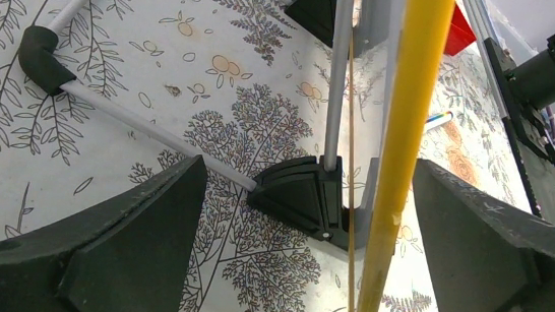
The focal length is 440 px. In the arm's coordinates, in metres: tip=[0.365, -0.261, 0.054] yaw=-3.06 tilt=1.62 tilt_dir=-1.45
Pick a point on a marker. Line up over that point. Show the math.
Marker: at (439, 119)
Where the gripper would land: (232, 223)
Error right in the picture: about 0.165 m
Error up in the picture: about 0.147 m
Picture right, in the arm's axes = (cos(yaw), sin(yaw)) = (cos(-3.06), sin(-3.06)) = (-0.997, -0.082)
Picture up, in the arm's axes = (-sin(yaw), cos(yaw)) = (0.082, -0.997)
Move = error right * picture right + error up * picture up = 0.165 * (-0.997, -0.082) + 0.147 * (0.082, -0.997) = (-0.152, -0.160) m
New position = tip + move = (0.365, -0.261) + (-0.152, -0.160) = (0.213, -0.421) m
Distance to move = sqrt((-0.152)^2 + (-0.160)^2) = 0.221 m
Already lined up (within 0.02 m)? 0.221 >= 0.02, so no
